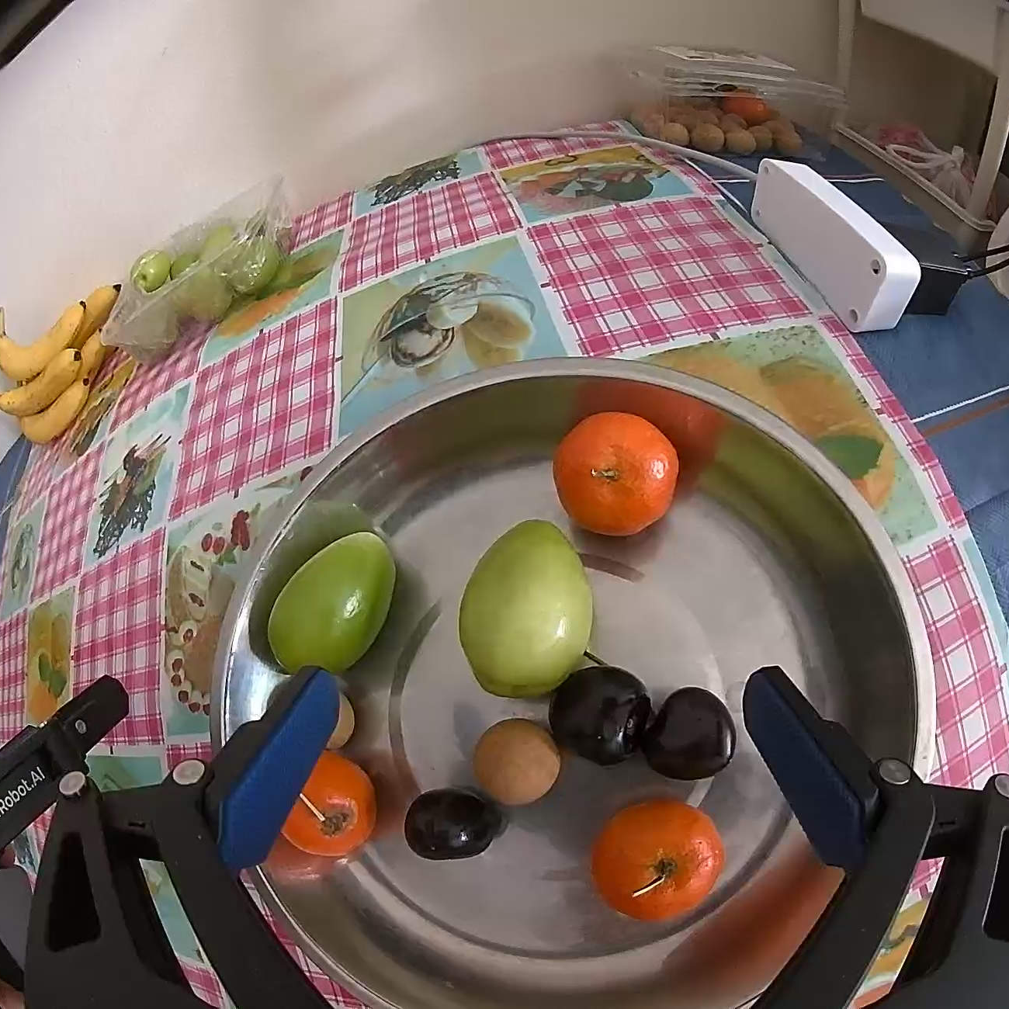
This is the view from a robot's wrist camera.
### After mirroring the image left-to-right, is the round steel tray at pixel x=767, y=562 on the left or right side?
left

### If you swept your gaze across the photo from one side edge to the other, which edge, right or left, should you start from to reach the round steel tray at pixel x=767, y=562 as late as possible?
left

